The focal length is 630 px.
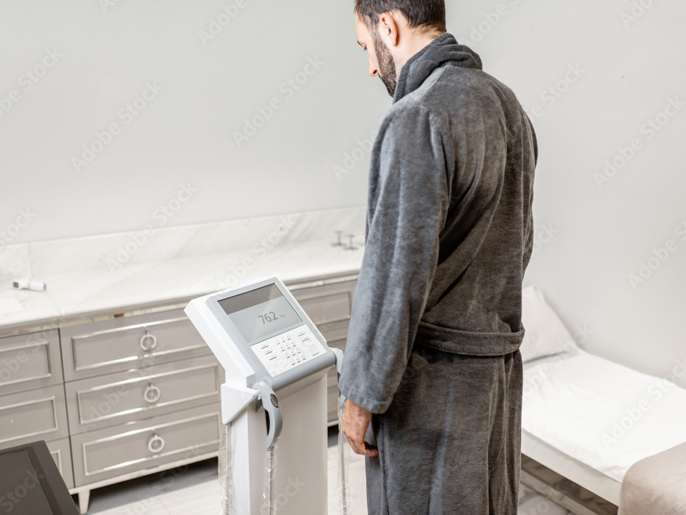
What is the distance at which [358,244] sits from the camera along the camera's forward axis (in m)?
3.14

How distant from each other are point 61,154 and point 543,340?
2.16m

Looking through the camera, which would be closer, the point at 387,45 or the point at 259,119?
the point at 387,45

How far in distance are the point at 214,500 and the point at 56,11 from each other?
2006 mm

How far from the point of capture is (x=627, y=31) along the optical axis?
2.51 meters

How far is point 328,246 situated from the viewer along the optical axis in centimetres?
312

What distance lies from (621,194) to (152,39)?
6.78 feet

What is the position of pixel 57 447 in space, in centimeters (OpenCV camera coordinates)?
(-99, 66, 217)

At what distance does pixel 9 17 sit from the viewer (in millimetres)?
2390

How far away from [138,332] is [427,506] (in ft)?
4.39

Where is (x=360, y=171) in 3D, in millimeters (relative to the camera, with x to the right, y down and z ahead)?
(92, -459, 3398)

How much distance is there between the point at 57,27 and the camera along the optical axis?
248cm

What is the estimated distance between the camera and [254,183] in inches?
120

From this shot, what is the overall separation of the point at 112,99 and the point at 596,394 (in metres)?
2.28

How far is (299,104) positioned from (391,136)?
204 cm

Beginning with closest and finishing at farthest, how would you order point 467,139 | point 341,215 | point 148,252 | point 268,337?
point 467,139
point 268,337
point 148,252
point 341,215

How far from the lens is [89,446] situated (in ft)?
7.31

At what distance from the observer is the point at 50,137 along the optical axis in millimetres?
2536

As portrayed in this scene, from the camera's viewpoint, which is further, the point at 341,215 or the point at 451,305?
the point at 341,215

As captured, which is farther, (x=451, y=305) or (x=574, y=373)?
(x=574, y=373)

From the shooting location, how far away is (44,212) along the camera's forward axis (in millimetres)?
2571

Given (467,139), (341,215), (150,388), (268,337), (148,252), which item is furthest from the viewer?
(341,215)

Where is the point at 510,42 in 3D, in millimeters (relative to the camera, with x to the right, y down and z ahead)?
(777, -1001, 2973)
